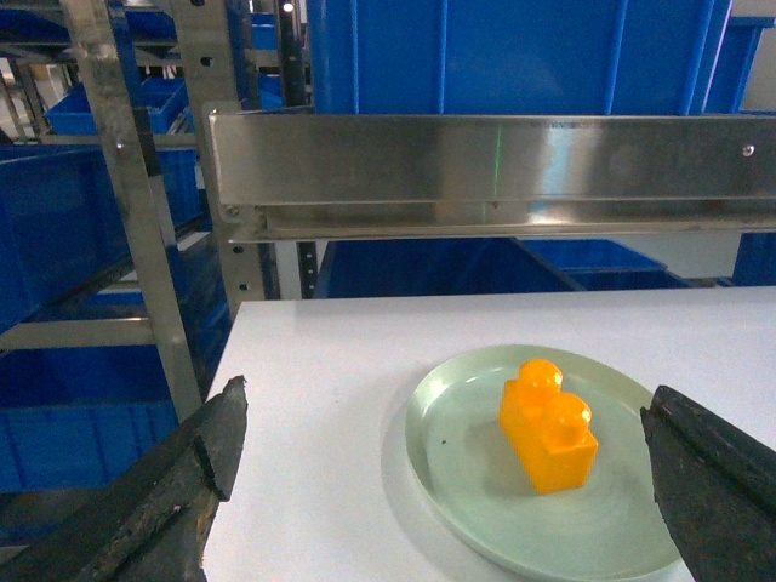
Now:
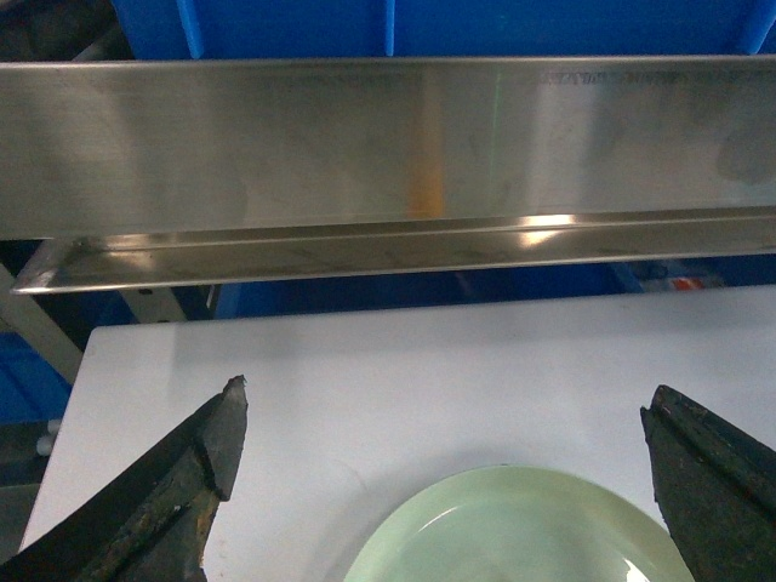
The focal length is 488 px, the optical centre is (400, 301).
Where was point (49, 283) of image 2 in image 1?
[251, 237]
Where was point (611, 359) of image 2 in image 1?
[592, 315]
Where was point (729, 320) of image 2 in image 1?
[674, 300]
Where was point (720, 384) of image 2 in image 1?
[669, 328]
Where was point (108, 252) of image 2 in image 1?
[285, 222]
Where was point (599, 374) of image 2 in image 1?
[584, 321]
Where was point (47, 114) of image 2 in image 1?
[291, 131]
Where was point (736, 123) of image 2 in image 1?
[627, 144]
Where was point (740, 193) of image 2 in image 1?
[643, 187]
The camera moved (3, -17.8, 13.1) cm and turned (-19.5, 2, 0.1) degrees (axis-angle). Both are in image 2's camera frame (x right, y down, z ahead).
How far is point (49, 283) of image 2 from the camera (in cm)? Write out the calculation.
Match in image 1: (251, 237)
Lens distortion: small
Without the rotation = (251, 237) rotated by (19.5, -2, -0.1) degrees = (214, 51)
Parallax in y = 51 − 283 = -232 px
Pixels from centre = 51 − 301 = -250 px
Depth = (focal length × move down − pixels from centre × move ahead) / parallax = (488 × (-17.8) − (-250) × 13.1) / (-232) = (-8686.4 − (-3275)) / (-232) = -5411.4 / (-232) = 23.3 cm
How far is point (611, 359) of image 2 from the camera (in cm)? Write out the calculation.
Match in image 1: (592, 315)
Lens distortion: small
Without the rotation = (592, 315) rotated by (19.5, -2, -0.1) degrees = (581, 144)
Parallax in y = 144 − 359 = -215 px
Pixels from centre = 144 − 301 = -157 px
Depth = (focal length × move down − pixels from centre × move ahead) / parallax = (488 × (-17.8) − (-157) × 13.1) / (-215) = (-8686.4 − (-2056.7)) / (-215) = -6629.7 / (-215) = 30.8 cm
